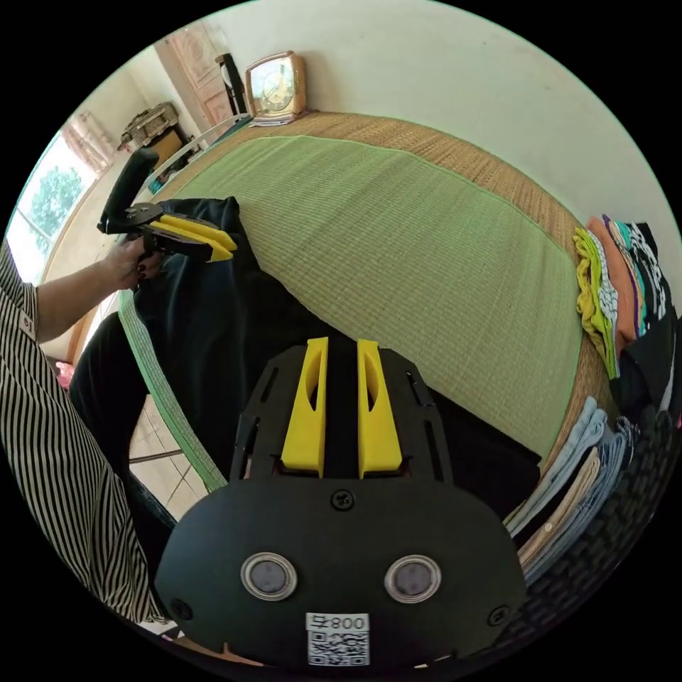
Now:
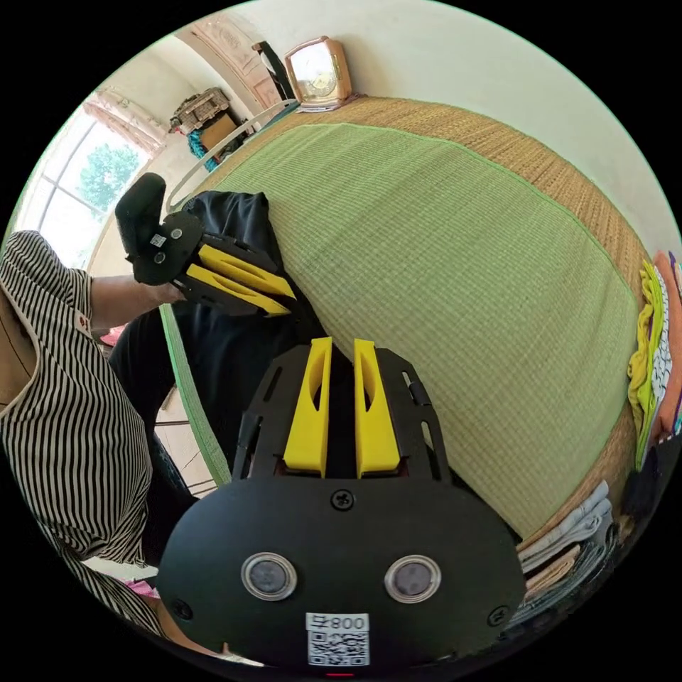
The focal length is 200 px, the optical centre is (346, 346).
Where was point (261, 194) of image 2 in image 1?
[232, 197]
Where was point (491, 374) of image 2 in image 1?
[472, 324]
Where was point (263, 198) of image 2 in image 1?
[234, 201]
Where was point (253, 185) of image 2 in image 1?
[217, 192]
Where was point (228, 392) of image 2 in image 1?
[219, 393]
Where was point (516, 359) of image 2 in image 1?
[488, 308]
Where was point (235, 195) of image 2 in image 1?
[202, 200]
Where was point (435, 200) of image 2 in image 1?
[399, 198]
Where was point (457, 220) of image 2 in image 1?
[419, 213]
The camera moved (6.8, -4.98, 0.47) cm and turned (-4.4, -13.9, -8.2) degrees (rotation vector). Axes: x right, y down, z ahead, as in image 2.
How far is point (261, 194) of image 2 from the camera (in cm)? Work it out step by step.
Same point in image 1: (232, 197)
Lens distortion: too large to triangulate
Depth ≈ 35.3 cm
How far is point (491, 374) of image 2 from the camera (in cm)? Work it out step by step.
Same point in image 1: (472, 324)
Lens distortion: too large to triangulate
Depth ≈ 18.7 cm
